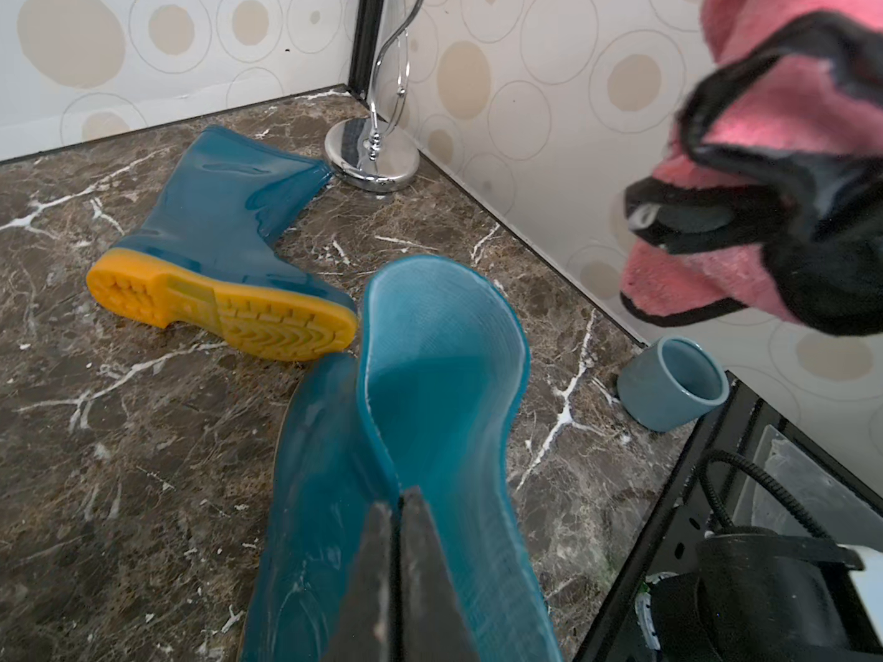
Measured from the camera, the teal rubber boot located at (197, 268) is 37.0 centimeters away.
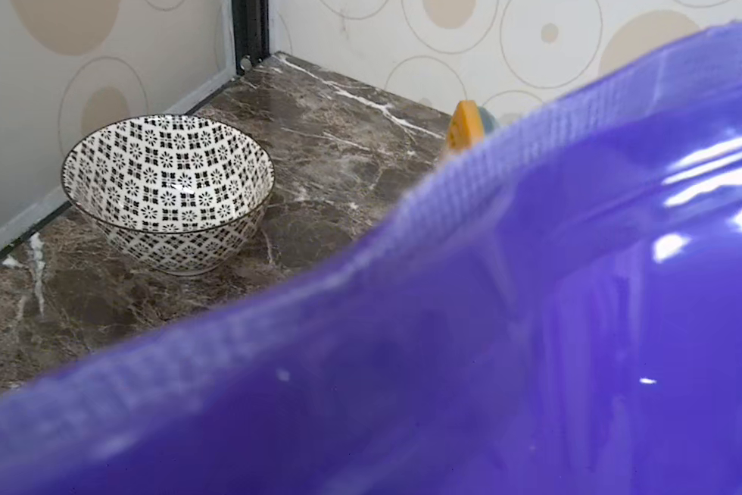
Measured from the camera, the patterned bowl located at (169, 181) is 35.7 centimeters away.
